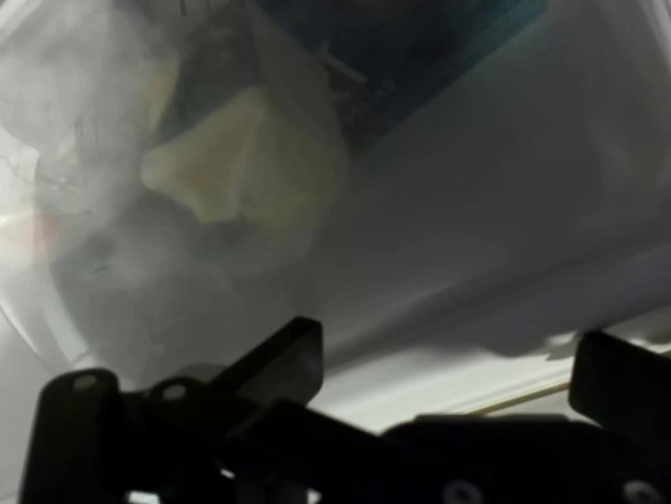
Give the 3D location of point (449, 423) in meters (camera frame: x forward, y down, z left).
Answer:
(0.096, 0.032, -0.021)

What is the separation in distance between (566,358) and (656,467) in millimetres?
79

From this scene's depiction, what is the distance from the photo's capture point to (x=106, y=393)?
10.0 centimetres

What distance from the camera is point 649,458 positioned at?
7.5cm

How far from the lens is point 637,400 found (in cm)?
12.2

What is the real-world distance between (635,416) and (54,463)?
0.398ft

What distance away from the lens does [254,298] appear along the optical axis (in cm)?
19.4

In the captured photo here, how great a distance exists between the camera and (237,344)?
0.644 feet

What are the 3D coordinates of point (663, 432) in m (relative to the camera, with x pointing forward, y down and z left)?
(0.084, 0.030, -0.054)

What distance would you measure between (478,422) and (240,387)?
0.047 m

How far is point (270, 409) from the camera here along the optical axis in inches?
3.72

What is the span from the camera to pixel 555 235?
14.9 centimetres

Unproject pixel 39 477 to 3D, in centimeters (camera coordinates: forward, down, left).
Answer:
(8.1, 3.5, 4.7)

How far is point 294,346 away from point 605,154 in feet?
0.339

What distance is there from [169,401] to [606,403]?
0.348 ft

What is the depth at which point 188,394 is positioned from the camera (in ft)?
0.345

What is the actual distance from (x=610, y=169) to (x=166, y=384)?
131mm

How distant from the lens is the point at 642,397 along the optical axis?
0.120m
